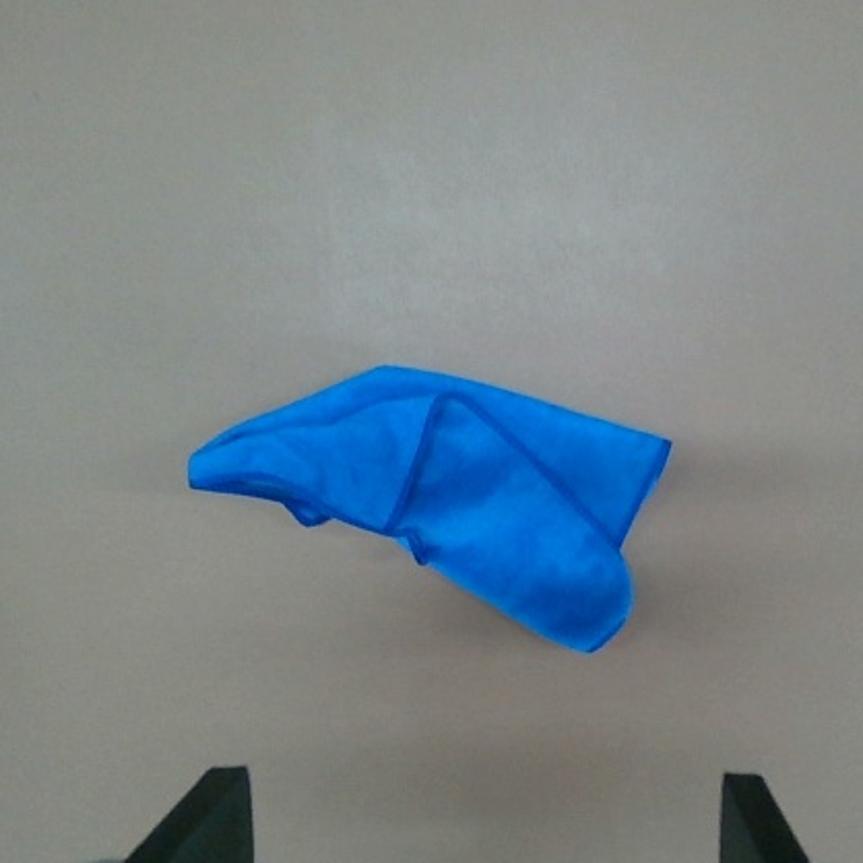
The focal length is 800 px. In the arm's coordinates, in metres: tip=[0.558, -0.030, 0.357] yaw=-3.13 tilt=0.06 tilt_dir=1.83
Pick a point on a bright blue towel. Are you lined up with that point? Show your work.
Bright blue towel: pixel (515, 494)
Where the gripper would land: (515, 498)
Error right in the image ≈ 0.000 m
Error up in the image ≈ 0.003 m
Image right, in the arm's axes = (cos(yaw), sin(yaw)) = (cos(-3.13), sin(-3.13)) = (-1.000, -0.012)
Image up, in the arm's axes = (-sin(yaw), cos(yaw)) = (0.012, -1.000)
Move = error right * image right + error up * image up = 0.000 * (-1.000, -0.012) + 0.003 * (0.012, -1.000) = (0.000, -0.003) m
New position = tip + move = (0.558, -0.030) + (0.000, -0.003) = (0.558, -0.033) m
Distance to move = sqrt(0.000^2 + (-0.003)^2) = 0.003 m
Lined up (within 0.02 m)? 0.003 < 0.02, so yes
